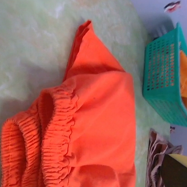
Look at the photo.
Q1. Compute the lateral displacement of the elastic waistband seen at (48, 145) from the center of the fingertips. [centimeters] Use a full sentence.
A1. The TCP must translate sideways to align with the elastic waistband seen at (48, 145), by 2.7cm left.

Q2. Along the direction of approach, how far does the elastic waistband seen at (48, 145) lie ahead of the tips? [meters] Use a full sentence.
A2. The forward distance from the fingertips along the tool axis to the elastic waistband seen at (48, 145) is 0.071m.

